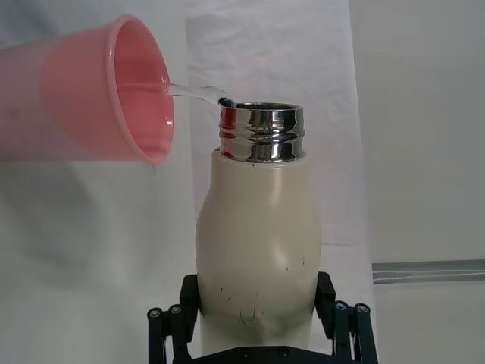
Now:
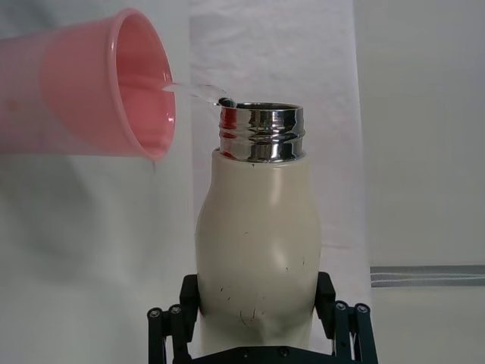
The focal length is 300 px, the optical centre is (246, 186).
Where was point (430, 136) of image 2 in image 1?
[428, 133]
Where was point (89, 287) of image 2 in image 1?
[92, 291]
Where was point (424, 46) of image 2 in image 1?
[421, 43]
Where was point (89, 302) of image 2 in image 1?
[92, 306]
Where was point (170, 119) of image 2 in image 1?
[169, 122]
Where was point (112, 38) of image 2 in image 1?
[110, 45]
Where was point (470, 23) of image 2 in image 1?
[467, 19]
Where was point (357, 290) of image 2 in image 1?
[358, 287]
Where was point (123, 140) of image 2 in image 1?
[122, 145]
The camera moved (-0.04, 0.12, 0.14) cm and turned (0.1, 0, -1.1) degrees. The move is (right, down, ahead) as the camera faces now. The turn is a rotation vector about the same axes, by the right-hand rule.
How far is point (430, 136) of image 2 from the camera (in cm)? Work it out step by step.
Match in image 1: (428, 133)
Lens distortion: small
Without the rotation = (428, 133) rotated by (-0.1, 0, 1.1) degrees = (429, 137)
Parallax in x = 429 - 430 = -1 px, too small to triangulate
Depth by eye ~ 79.1 cm
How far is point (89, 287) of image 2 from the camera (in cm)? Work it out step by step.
Match in image 1: (92, 291)
Lens distortion: small
Without the rotation = (92, 291) rotated by (-0.1, 0, 1.1) degrees = (90, 289)
Parallax in y = 289 - 287 = 2 px, too small to triangulate
Depth by eye ~ 22.2 cm
